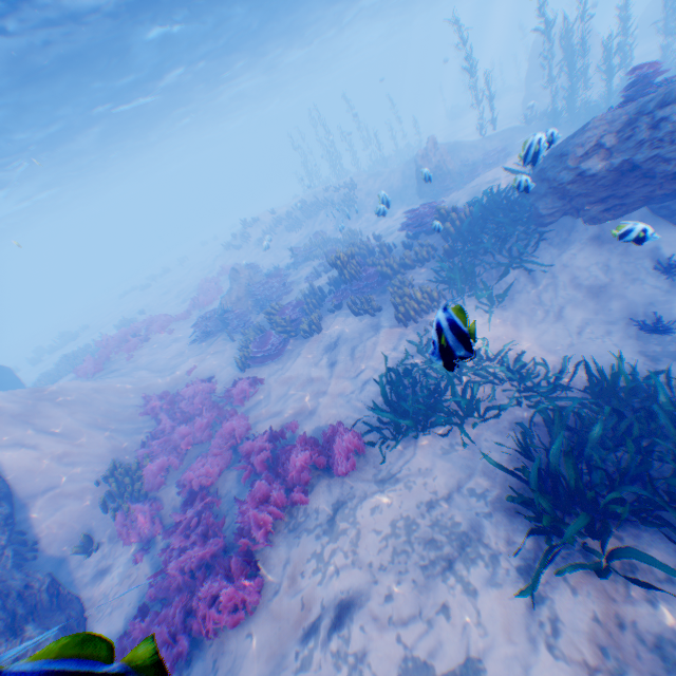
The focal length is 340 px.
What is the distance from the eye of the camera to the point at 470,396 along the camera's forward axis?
7.20m

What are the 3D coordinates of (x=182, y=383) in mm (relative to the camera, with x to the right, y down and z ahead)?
(-6302, 1859, 13672)

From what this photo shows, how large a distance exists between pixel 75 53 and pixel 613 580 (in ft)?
77.9

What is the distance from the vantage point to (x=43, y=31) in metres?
12.4

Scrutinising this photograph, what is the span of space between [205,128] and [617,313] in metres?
55.2

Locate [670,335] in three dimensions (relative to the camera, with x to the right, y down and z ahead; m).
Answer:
(6.68, -0.05, 6.80)

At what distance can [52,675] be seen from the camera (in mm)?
870

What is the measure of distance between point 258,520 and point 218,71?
3303 cm

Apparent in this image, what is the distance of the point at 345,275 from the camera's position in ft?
39.0

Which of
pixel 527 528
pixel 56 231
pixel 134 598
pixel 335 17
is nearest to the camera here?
pixel 527 528

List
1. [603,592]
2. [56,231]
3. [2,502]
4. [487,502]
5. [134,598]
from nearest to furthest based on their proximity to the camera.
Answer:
[603,592] → [487,502] → [134,598] → [2,502] → [56,231]

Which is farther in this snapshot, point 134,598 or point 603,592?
point 134,598

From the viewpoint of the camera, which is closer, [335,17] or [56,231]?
[335,17]

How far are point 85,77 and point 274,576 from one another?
78.2 ft

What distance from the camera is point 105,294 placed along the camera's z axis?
53.1m

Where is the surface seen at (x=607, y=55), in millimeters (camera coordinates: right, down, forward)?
(12413, -12996, 15547)

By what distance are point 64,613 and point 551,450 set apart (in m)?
9.40

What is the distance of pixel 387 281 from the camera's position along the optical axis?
12055 mm

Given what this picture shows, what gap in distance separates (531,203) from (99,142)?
3462cm

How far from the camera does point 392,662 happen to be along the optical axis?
400cm

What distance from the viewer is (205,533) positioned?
6.83 metres

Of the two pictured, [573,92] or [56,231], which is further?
[56,231]

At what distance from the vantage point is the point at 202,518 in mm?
7191
